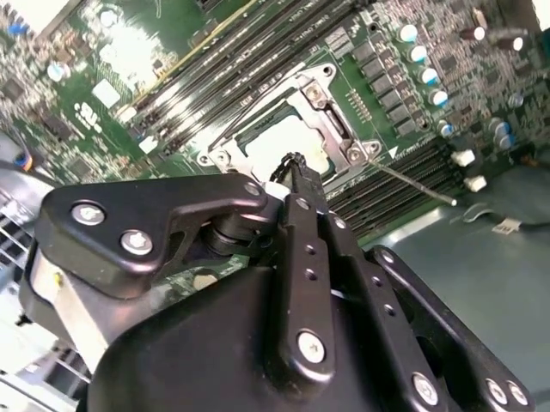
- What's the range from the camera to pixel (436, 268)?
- Estimated at 20.2 cm.
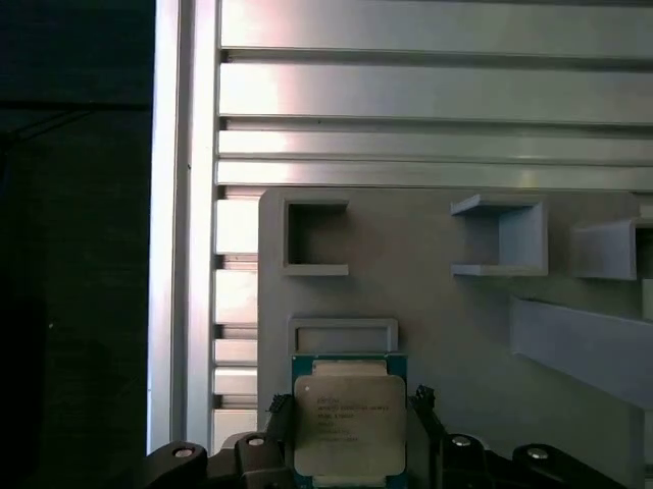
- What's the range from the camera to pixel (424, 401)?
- Estimated at 15.0 cm.
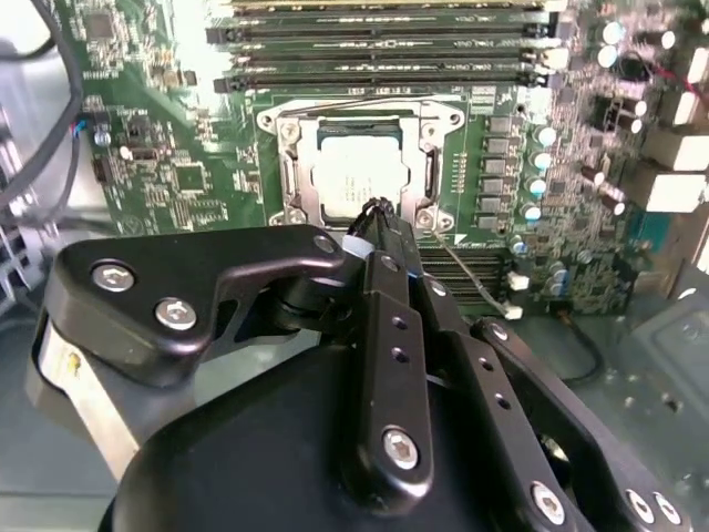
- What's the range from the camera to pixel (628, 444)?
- Estimated at 19.1 cm.
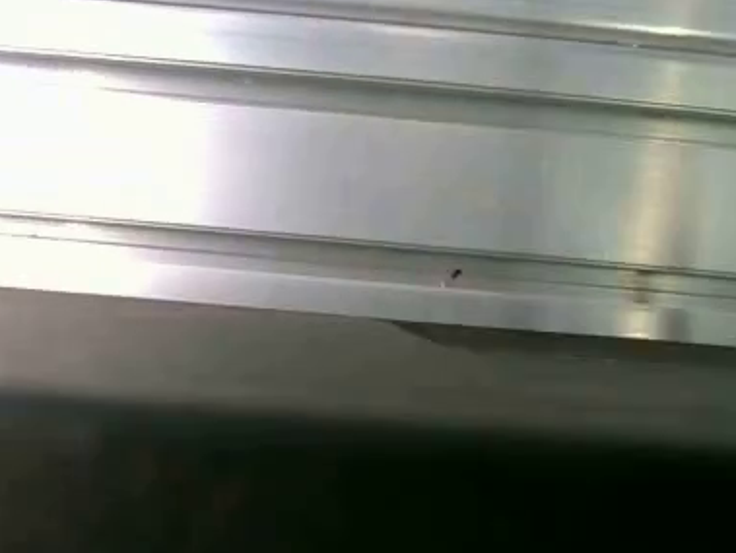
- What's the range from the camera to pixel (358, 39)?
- Estimated at 18.7 cm.
